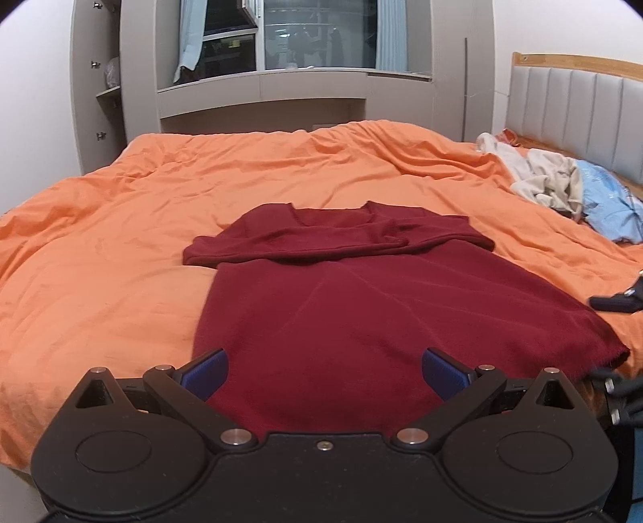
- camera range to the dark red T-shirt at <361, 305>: 24.7 cm
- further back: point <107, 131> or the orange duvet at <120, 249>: point <107, 131>
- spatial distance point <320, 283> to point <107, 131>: 232.1 cm
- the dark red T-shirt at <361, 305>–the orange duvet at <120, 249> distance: 51.2 cm
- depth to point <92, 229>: 56.4 cm
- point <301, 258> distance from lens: 42.6 cm
